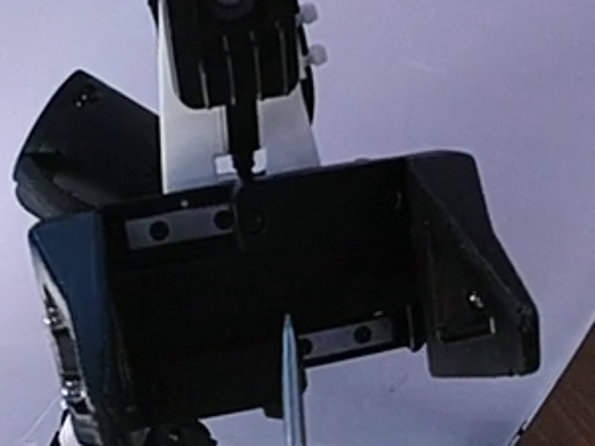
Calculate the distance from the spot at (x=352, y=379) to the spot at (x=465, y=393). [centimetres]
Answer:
approx 14.3 cm
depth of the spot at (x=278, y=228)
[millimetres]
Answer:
It's roughly 191 mm from the lens.
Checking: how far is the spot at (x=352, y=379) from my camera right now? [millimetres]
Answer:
Roughly 765 mm.
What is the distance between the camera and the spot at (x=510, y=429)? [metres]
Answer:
Somewhere near 0.791 m.
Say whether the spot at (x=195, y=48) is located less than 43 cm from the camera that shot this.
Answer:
Yes
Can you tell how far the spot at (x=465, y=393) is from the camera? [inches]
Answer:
Roughly 30.8 in.
